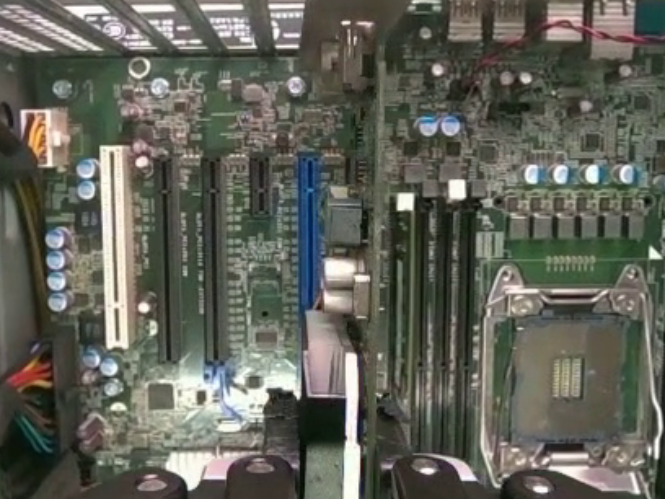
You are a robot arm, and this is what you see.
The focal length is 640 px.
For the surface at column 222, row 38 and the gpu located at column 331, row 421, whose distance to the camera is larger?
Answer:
The surface at column 222, row 38
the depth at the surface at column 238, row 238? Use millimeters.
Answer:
279 mm
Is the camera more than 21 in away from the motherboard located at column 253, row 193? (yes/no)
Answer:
No
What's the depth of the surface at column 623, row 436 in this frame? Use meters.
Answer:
0.299 m
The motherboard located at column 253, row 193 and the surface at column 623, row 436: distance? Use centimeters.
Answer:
19.9 cm
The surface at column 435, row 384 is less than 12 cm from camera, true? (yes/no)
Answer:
No
